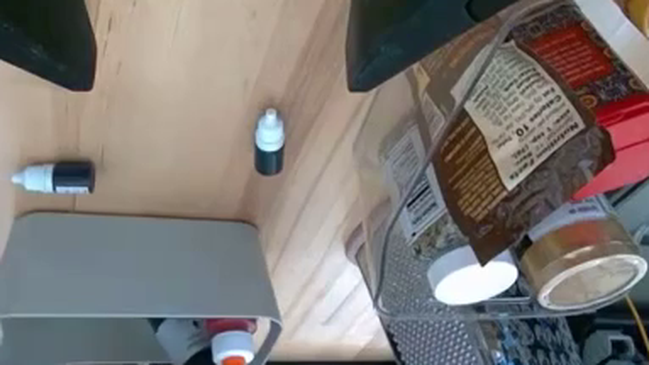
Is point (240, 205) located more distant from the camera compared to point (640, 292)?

Nope.

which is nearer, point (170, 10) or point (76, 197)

point (170, 10)

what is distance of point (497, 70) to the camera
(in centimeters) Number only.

25

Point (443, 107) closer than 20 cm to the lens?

Nope.

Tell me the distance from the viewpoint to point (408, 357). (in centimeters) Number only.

39

